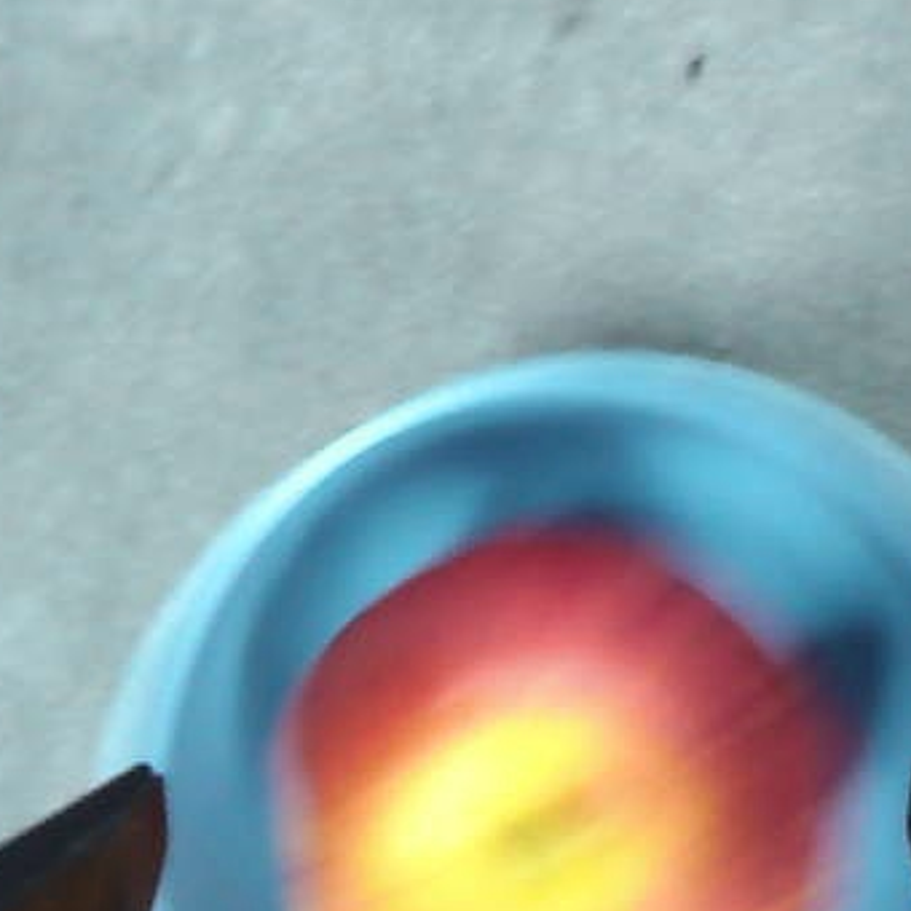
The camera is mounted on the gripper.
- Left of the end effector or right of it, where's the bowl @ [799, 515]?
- Right!
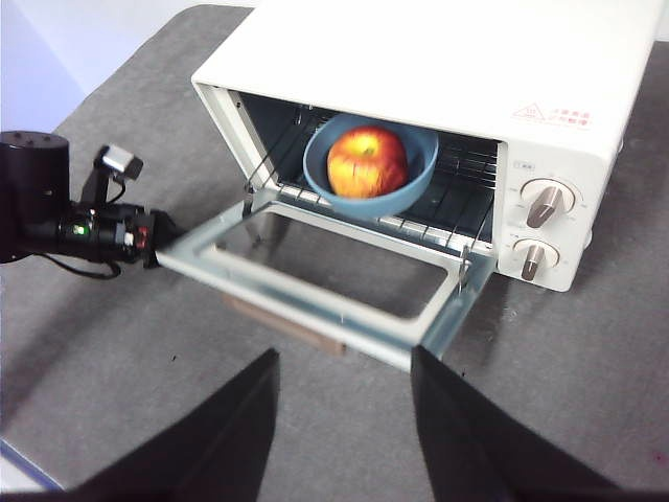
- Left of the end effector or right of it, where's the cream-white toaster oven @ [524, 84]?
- Right!
